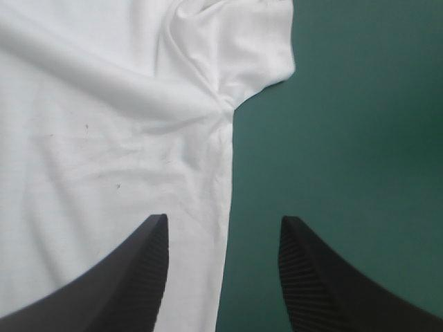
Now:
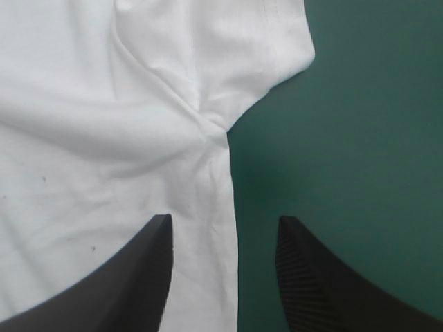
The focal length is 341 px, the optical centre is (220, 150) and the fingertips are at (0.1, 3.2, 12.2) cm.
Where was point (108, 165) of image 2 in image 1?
[141, 123]
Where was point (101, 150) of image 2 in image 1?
[138, 110]
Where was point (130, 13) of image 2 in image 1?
[184, 20]
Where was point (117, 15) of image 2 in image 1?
[175, 20]
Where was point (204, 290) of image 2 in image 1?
[202, 226]
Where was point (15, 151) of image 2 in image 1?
[67, 101]
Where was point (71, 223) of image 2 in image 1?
[104, 163]
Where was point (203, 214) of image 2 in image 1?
[209, 168]
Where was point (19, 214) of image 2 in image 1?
[60, 151]
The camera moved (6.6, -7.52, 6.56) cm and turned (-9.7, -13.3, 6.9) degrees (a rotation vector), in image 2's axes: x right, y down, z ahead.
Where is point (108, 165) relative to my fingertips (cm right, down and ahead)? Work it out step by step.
In image 1: (141, 123)
Lens distortion: small
Corrected for the turn = (141, 123) rotated by (9.7, 13.3, -6.9) degrees = (214, 70)
Shift in x = 214 - 108 = 106 px
Pixels from centre = 214 - 220 = -6 px
Depth = (focal length · move right - pixels from centre · move ahead) / shift = (341 · 6.6 - (-6) · 6.56) / 106 = (2250.6 - (-39.36)) / 106 = 2289.96 / 106 = 21.6 cm
Right of the camera = (x - centre x) · depth / focal length = (108 - 220) · 21.6 / 341 = -7.1 cm
Down from the camera = (y - centre y) · depth / focal length = (165 - 150) · 21.6 / 341 = 1.0 cm
Offset = (right, down, depth) - fingertips = (-7.1, 1.0, 21.6) - (0.1, 3.2, 12.2) = (-7.2, -2.2, 9.4) cm
Between the fingers? no
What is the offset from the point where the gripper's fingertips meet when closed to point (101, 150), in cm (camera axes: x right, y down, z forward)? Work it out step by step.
In image 1: (138, 110)
Lens distortion: small
Corrected for the turn = (138, 110) rotated by (9.7, 13.3, -6.9) degrees = (210, 57)
Shift in x = 210 - 101 = 109 px
Pixels from centre = 210 - 220 = -10 px
Depth = (focal length · move right - pixels from centre · move ahead) / shift = (341 · 6.6 - (-10) · 6.56) / 109 = (2250.6 - (-65.6)) / 109 = 2316.2 / 109 = 21.2 cm
Right of the camera = (x - centre x) · depth / focal length = (101 - 220) · 21.2 / 341 = -7.4 cm
Down from the camera = (y - centre y) · depth / focal length = (150 - 150) · 21.2 / 341 = 0.0 cm
Offset = (right, down, depth) - fingertips = (-7.4, 0.0, 21.2) - (0.1, 3.2, 12.2) = (-7.5, -3.2, 9.0) cm
Between the fingers? no
